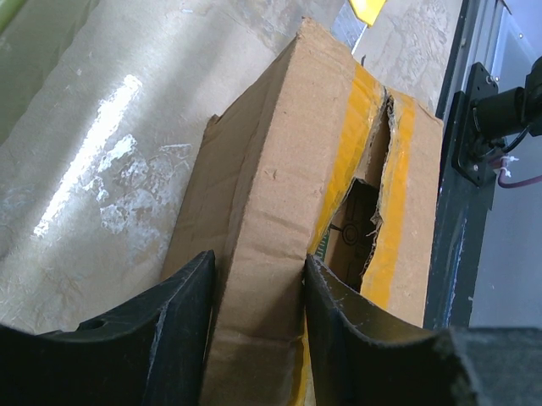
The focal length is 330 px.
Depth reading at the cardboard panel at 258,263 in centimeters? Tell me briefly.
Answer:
The depth is 12.5 centimeters.
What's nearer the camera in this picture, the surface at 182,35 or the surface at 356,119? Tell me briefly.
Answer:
Looks like the surface at 356,119.
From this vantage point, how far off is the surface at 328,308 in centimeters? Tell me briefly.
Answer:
Looks like 8.8 centimeters.
